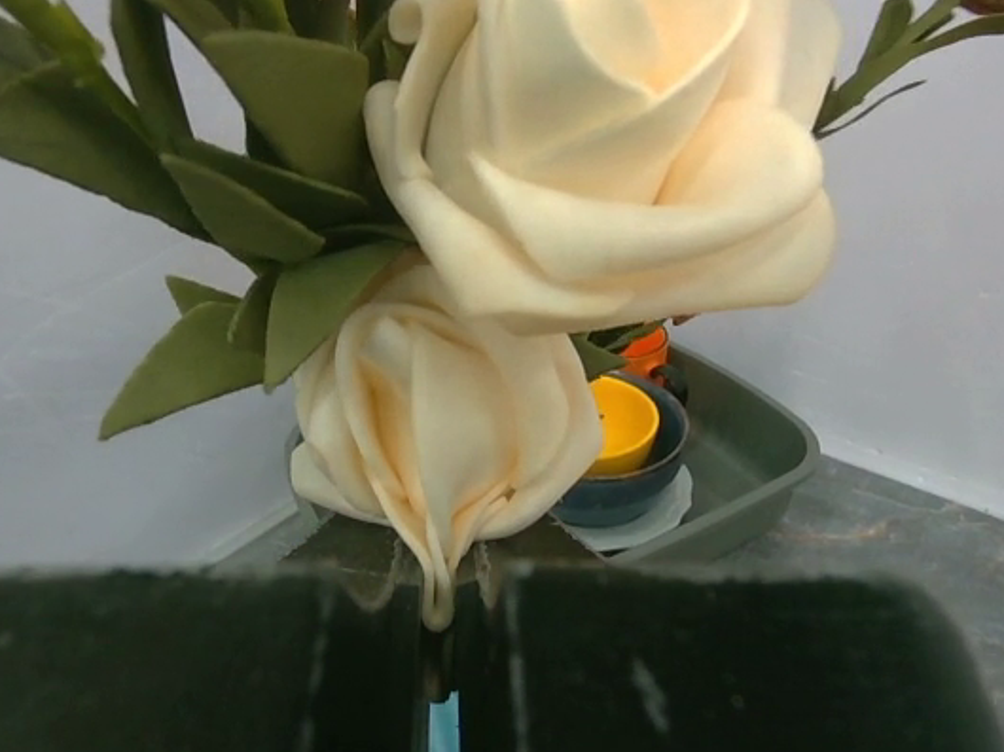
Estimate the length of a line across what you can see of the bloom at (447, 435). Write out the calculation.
Real size: about 3.3 cm
Edge pixels: (339, 334), (536, 518)
Size in the image = sqrt((536 - 339)^2 + (518 - 334)^2) = 270 px
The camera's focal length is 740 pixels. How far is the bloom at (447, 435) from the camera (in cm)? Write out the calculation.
Distance from the camera = focal length * real size / size in the image = 740 * 3.3 / 270 = 9.0 cm
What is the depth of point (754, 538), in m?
0.521
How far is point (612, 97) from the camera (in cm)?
7.1
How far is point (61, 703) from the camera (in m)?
0.031
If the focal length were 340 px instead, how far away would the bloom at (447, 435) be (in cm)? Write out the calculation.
Distance from the camera = focal length * real size / size in the image = 340 * 3.3 / 270 = 4.2 cm
